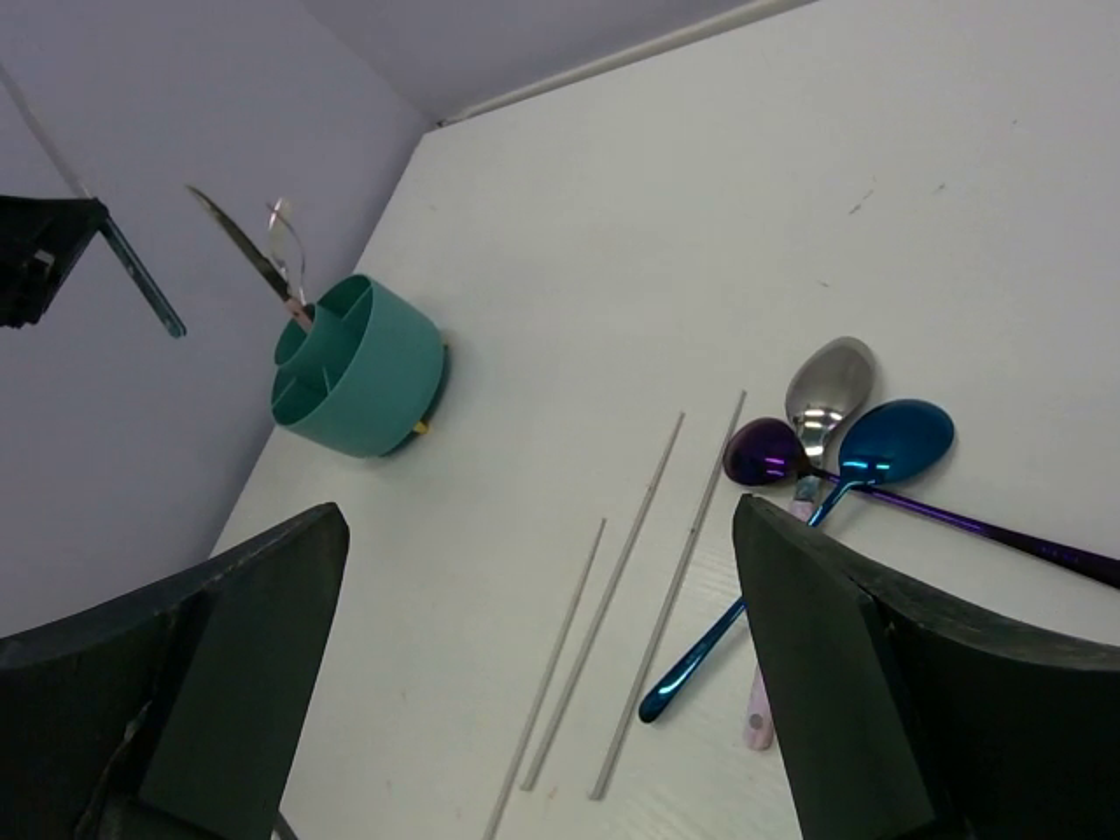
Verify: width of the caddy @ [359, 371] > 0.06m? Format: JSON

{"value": true}

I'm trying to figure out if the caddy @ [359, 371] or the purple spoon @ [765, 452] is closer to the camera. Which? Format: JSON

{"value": "purple spoon"}

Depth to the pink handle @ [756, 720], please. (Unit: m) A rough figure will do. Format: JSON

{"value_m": 0.31}

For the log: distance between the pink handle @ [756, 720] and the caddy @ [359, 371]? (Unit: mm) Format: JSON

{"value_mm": 378}

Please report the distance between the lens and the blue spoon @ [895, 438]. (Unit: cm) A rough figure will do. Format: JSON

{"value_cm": 31}

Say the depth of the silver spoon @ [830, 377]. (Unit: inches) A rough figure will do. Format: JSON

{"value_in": 14}

